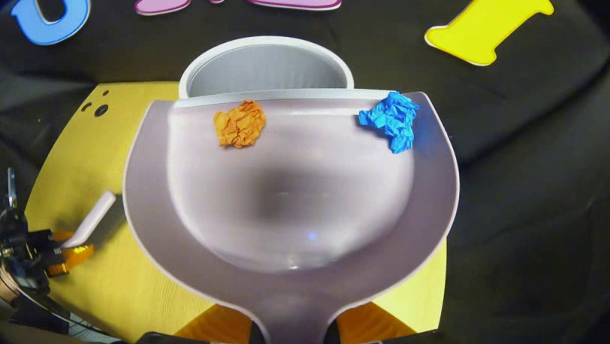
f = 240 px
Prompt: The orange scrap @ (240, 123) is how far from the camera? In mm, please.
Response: 163 mm

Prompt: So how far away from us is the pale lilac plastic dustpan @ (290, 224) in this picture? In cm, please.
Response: 15.5 cm

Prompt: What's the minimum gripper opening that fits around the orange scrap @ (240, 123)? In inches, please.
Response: 1.4 in

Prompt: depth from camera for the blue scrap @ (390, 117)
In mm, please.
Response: 154 mm

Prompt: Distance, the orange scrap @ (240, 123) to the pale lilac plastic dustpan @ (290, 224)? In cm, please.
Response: 8.6 cm

